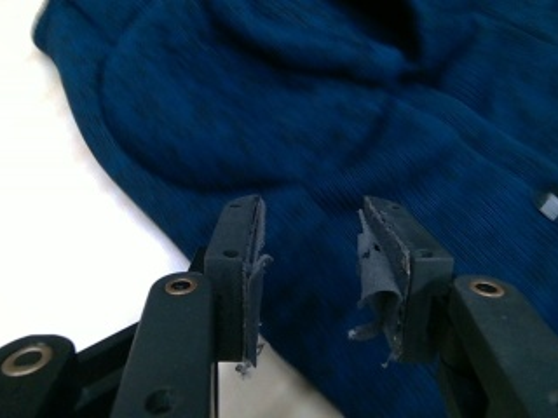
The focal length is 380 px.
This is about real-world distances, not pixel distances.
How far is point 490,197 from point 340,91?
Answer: 7.5 centimeters.
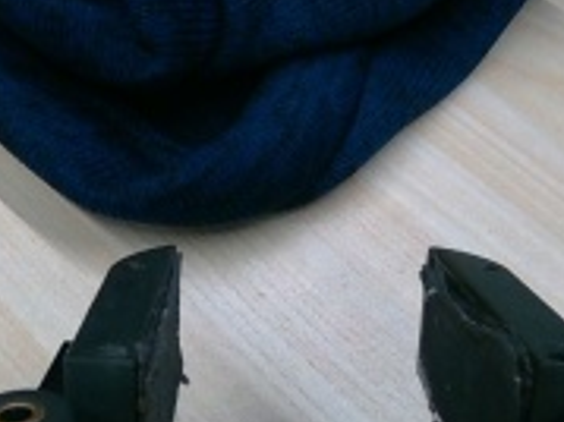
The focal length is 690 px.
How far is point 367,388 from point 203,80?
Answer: 8.2 centimeters.
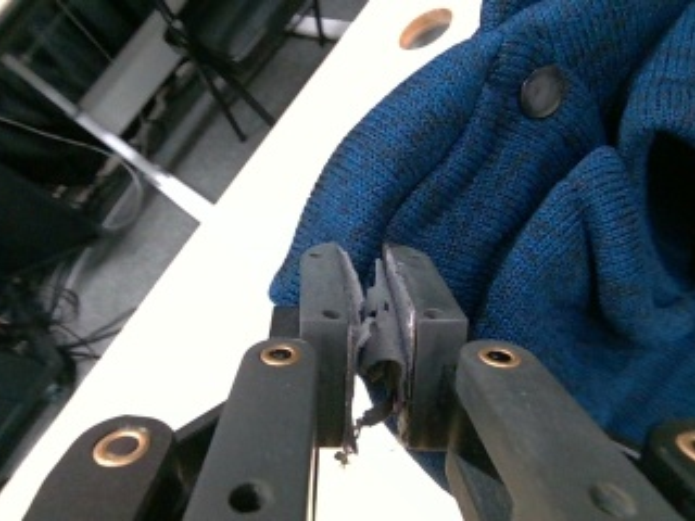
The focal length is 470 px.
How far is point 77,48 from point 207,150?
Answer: 59.6 centimeters.
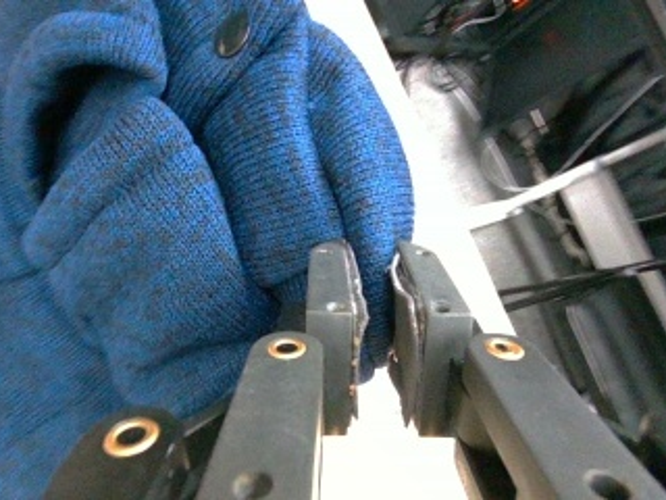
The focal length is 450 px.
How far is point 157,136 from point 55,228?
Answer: 3.0 centimeters.
